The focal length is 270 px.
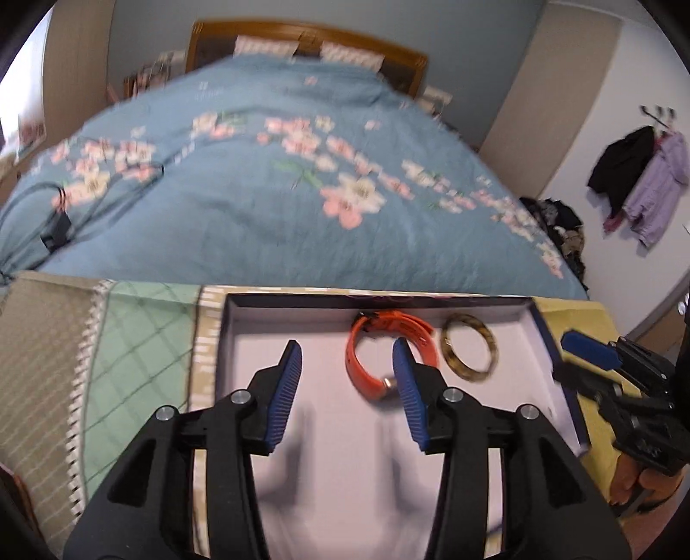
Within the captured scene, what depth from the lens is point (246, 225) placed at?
322mm

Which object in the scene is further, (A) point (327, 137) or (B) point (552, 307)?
(A) point (327, 137)

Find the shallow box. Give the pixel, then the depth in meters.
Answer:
(242,340), 0.163 meters

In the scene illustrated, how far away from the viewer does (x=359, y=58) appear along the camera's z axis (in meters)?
1.325

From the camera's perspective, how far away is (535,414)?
0.060 m

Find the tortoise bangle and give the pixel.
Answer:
[469,352]

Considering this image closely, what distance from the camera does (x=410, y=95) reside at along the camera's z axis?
1684 millimetres

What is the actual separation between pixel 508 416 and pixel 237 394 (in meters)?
0.090

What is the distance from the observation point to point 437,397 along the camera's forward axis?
78mm

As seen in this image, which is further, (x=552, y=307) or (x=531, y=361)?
(x=552, y=307)

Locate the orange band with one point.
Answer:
(390, 345)

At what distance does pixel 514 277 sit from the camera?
45.5cm

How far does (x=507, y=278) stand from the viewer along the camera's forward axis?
17.53 inches

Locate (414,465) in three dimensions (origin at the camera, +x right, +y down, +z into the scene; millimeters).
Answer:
(43, 121, 136)

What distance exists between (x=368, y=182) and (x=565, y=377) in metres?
0.451

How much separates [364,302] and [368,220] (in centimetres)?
24.4

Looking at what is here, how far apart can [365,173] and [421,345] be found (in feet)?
1.371

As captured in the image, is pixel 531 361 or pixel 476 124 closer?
pixel 531 361

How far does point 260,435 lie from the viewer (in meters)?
0.064

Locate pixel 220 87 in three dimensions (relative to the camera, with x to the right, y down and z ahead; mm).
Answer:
(-512, -768, 771)
